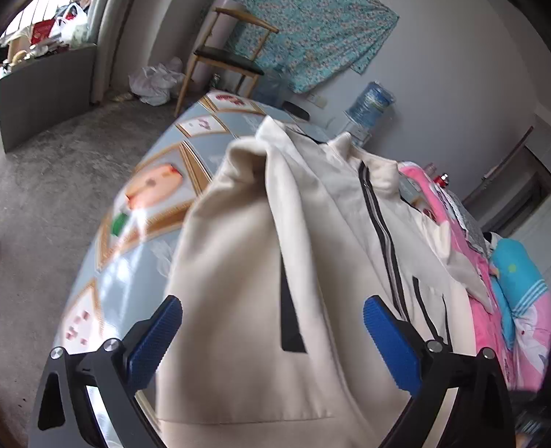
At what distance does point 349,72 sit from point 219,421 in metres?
2.05

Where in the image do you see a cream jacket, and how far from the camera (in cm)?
(325, 210), 24.2 cm

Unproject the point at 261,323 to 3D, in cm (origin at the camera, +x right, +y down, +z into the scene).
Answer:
(-1.0, 7.0, 14.6)

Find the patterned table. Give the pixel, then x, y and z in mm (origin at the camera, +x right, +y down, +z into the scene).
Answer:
[142, 210], at (-118, -13, 176)

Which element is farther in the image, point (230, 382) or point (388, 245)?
point (388, 245)

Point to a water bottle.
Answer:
(371, 104)

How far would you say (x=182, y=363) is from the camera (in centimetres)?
10.3

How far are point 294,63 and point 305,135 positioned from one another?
1.53m

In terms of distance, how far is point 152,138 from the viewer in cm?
90.9

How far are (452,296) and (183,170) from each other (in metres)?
0.48

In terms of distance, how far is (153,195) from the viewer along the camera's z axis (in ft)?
0.62

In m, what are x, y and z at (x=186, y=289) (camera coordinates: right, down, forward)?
(-0.060, 0.043, 0.137)

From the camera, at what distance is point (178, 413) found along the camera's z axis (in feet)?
0.27

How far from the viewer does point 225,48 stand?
1.32 meters

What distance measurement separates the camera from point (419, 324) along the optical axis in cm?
22.3

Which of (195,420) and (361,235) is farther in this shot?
(361,235)

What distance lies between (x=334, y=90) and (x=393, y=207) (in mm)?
1626

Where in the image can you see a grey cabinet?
[44,90]

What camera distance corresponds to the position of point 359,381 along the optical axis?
14.3 cm

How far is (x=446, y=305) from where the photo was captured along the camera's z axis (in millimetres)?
284

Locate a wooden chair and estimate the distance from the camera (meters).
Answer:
(230, 60), 0.934 meters

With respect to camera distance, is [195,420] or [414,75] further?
[414,75]
